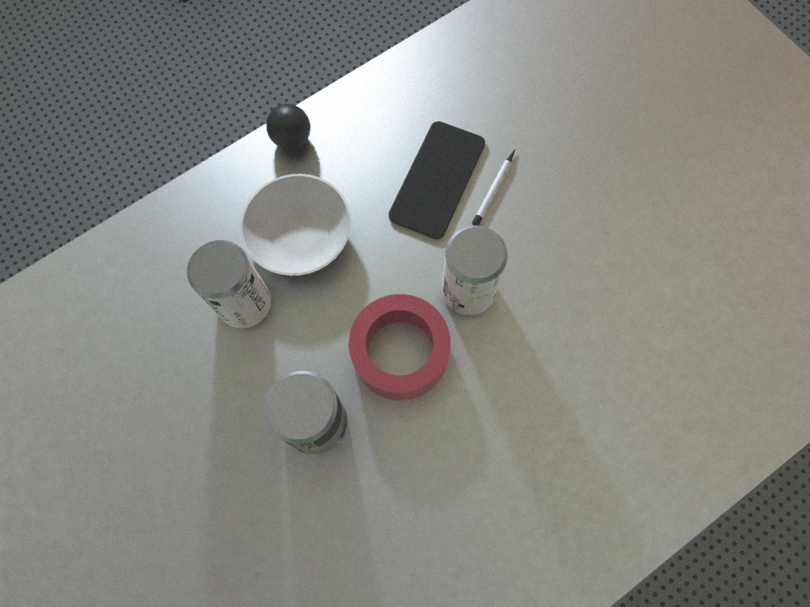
Operator: What depth does the camera see the bowl located at (295, 224) at?
Robot: Roughly 33.9 inches.
Operator: nearer the camera? the can located at (472, 269) or the pen located at (493, 190)
Robot: Should be the can.
Operator: Less than 60 inches between the lens and the spot at pixel (182, 404)? (yes/no)
Robot: Yes
Operator: Please tell me the depth of the spot at pixel (329, 388) as seen from the camera.
Robot: About 27.1 inches.
Operator: So how far is the spot at pixel (140, 3) from the pen located at (493, 190)?
Robot: About 67.3 inches apart.
Operator: For this image, determine the depth of the spot at pixel (441, 207).
Robot: The spot at pixel (441, 207) sits about 33.8 inches away.
Operator: what is distance of the spot at pixel (349, 340) to the camera
Robot: Somewhere near 30.2 inches.
